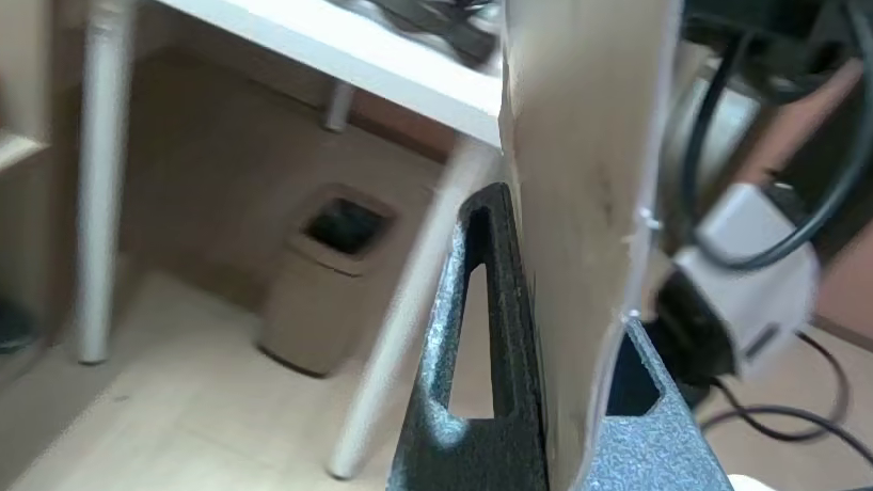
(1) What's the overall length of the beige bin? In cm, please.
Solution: 35 cm.
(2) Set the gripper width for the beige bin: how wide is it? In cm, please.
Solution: 15 cm.
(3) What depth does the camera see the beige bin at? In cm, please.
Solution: 119 cm.
